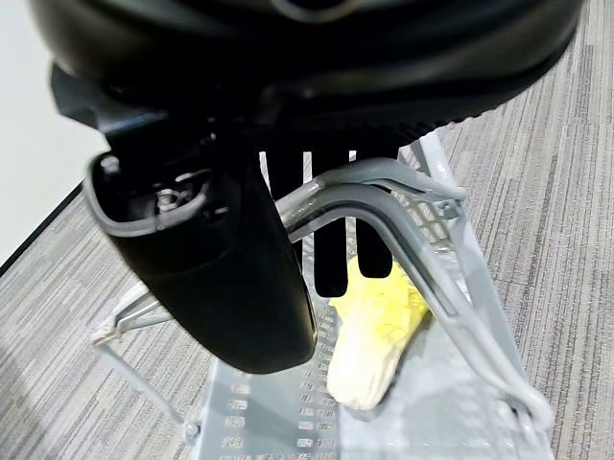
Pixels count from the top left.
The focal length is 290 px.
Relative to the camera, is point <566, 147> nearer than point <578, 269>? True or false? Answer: false
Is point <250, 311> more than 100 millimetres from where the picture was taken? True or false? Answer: false
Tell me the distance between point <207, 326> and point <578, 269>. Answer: Roughly 763 millimetres in a straight line.
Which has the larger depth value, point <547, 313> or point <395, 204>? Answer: Point <547, 313> is further away.
